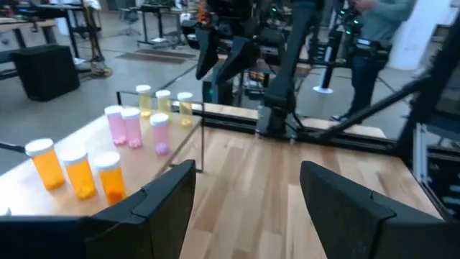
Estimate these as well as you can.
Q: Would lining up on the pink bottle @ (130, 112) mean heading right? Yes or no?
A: No
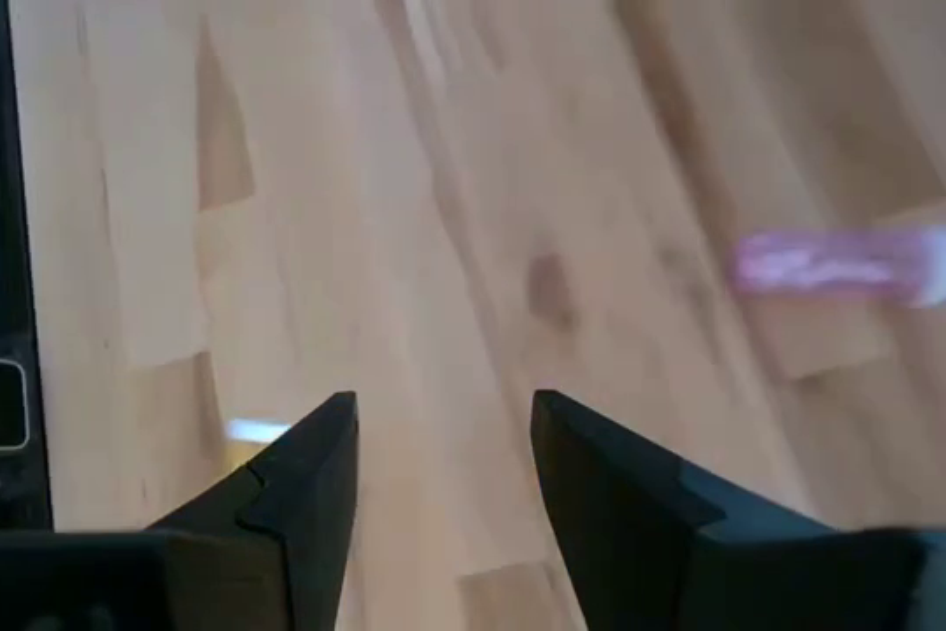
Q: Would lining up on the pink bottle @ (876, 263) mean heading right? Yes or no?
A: Yes
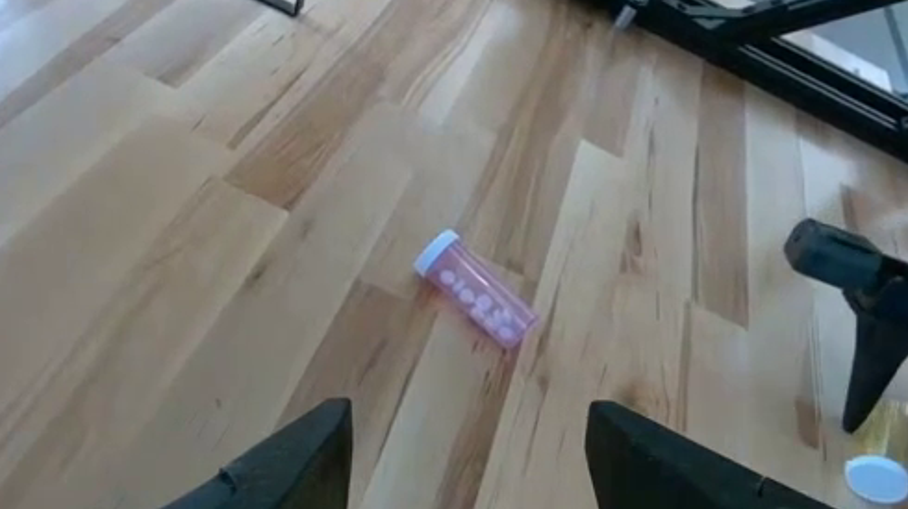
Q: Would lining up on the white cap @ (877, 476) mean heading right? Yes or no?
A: Yes
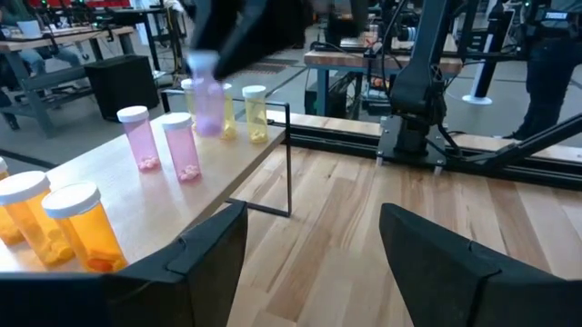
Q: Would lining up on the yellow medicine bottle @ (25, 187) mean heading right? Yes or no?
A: No
